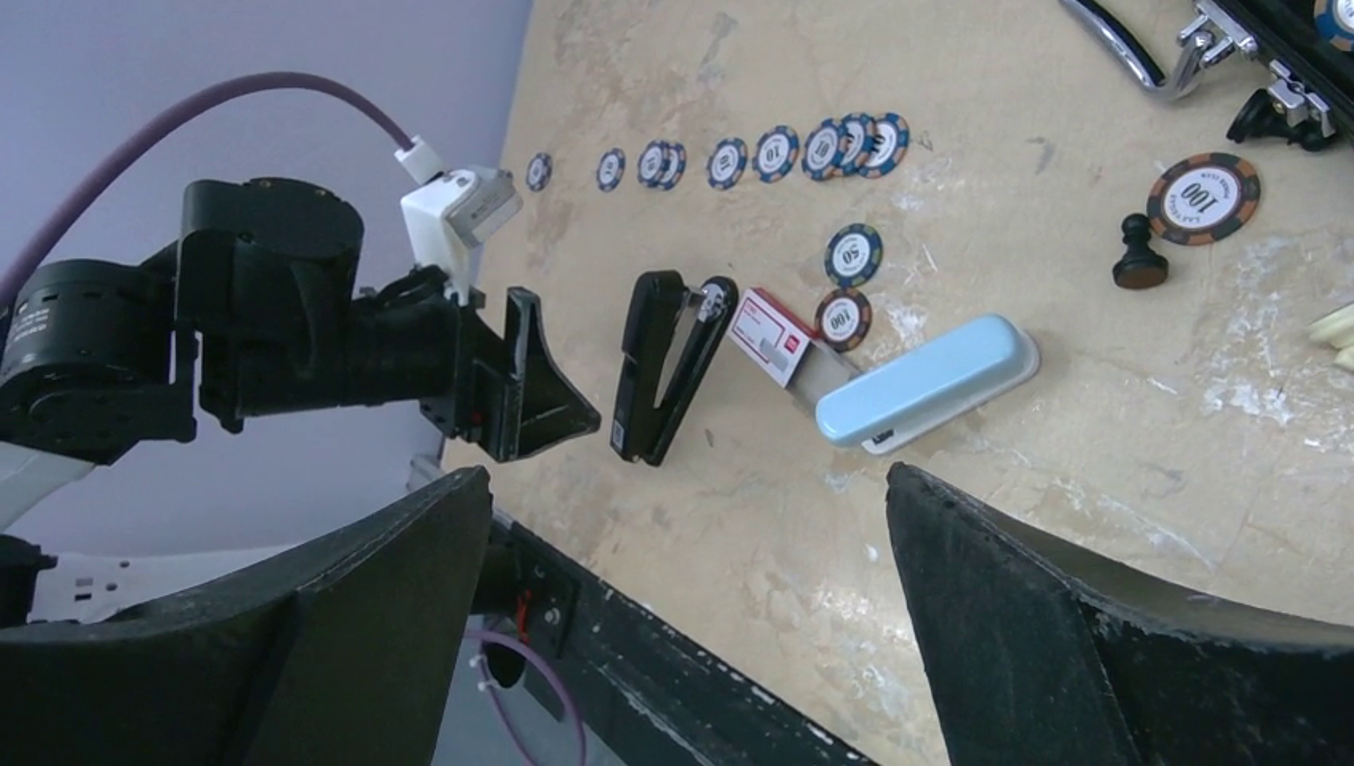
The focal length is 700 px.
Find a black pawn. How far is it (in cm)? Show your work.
Pixel: (1139, 257)
Edges: (1140, 214), (1140, 289)
Span in the image = 289 - 214 = 75 px
Actual span: about 3.4 cm
Depth = focal length * actual span / span in the image = 700 * 3.4 / 75 = 31.7 cm
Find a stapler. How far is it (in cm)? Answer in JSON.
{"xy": [663, 367], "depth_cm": 50.8}
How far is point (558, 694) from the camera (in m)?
0.586
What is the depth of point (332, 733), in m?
0.084
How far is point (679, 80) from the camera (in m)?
0.576
